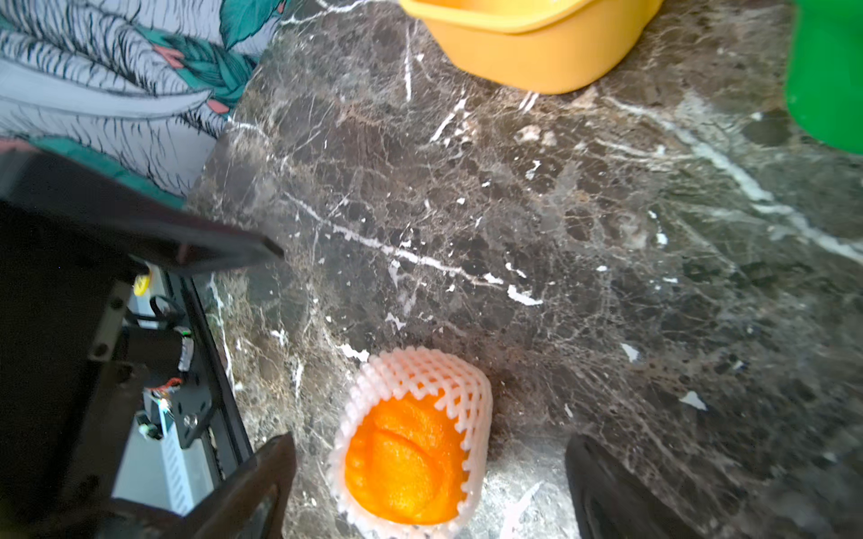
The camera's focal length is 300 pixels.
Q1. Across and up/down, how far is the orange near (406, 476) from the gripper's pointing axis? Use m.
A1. left by 0.01 m and down by 0.04 m

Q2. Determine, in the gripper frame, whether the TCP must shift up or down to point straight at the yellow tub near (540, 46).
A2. up

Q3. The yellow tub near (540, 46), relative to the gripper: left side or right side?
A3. right

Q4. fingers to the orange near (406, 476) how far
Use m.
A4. 0.04 m

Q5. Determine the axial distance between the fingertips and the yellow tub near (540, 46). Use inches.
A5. 5 in

